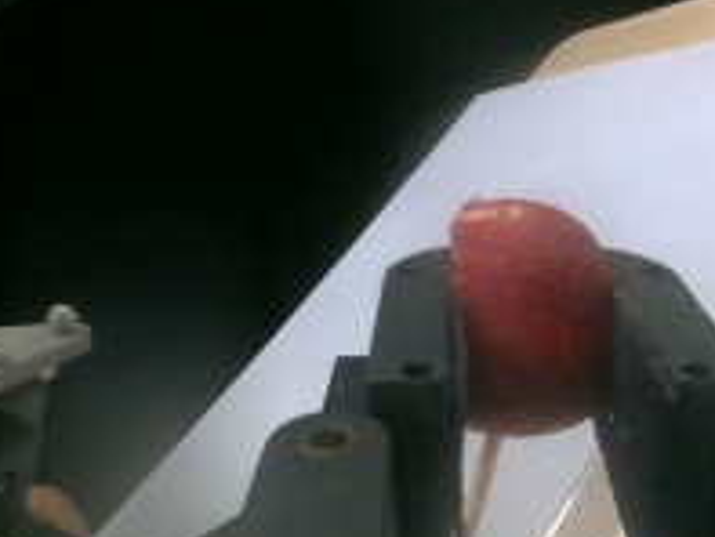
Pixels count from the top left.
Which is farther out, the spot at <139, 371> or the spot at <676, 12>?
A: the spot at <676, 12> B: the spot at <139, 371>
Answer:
B
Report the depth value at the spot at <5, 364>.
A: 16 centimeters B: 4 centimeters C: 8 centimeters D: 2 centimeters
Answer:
A
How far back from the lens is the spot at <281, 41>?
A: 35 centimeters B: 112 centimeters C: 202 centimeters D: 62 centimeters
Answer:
B
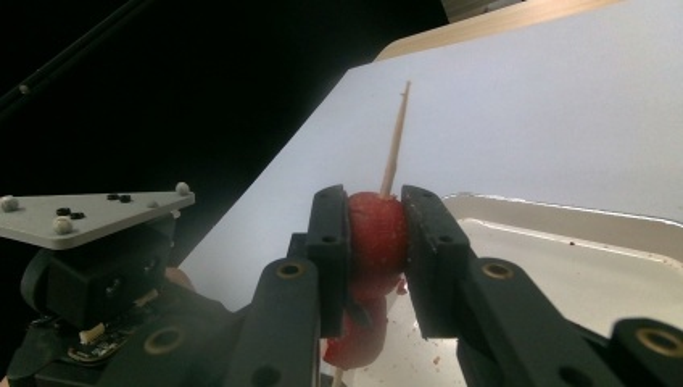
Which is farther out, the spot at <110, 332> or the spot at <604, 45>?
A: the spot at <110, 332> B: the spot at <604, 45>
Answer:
B
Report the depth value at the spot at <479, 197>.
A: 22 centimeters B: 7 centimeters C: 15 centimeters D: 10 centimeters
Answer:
A
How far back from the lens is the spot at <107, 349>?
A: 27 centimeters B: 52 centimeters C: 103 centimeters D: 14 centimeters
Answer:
D
